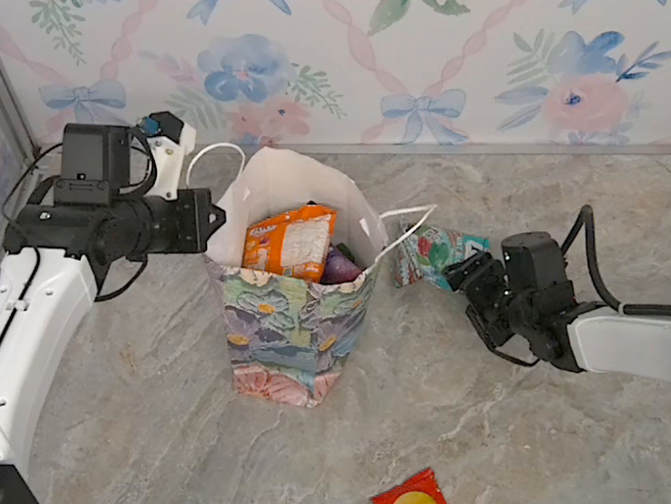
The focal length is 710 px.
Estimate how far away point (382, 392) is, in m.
0.95
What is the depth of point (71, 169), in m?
0.63
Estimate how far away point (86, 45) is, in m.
1.10
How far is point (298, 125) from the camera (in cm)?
123.7
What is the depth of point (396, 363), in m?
0.98
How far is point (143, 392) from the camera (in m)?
0.95
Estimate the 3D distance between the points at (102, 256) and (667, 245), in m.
0.89
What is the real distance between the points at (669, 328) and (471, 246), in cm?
48.0
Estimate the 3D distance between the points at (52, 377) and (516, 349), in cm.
66.8
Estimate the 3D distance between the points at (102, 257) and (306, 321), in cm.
27.5
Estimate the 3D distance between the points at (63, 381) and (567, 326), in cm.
65.5
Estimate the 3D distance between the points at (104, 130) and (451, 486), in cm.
59.0
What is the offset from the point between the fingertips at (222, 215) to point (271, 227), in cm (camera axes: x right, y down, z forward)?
5.0, 1.5, 7.7
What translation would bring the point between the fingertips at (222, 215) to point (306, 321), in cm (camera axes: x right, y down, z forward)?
9.8, 11.9, -3.1
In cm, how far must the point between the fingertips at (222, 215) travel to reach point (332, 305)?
16.8
